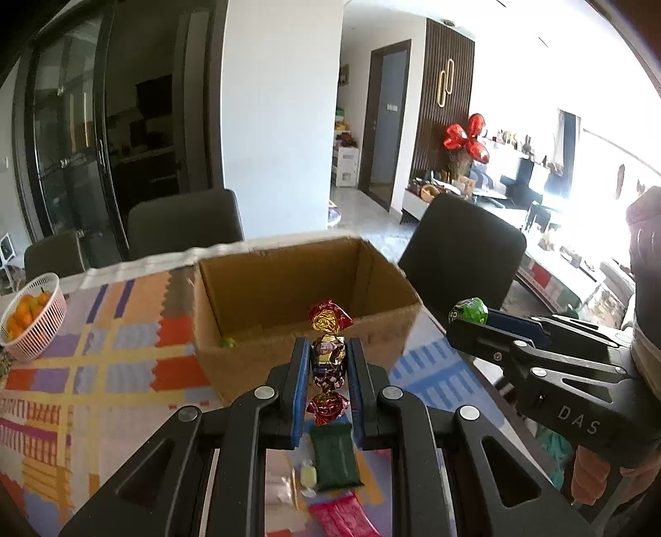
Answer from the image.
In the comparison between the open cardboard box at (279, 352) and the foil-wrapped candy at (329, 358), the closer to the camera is the foil-wrapped candy.
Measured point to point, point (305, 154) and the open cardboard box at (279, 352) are 128 centimeters apart.
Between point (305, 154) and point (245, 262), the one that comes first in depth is point (245, 262).
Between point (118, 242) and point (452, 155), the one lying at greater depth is point (452, 155).
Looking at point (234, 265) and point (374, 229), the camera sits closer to point (234, 265).
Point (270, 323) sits 40 centimeters from the camera.
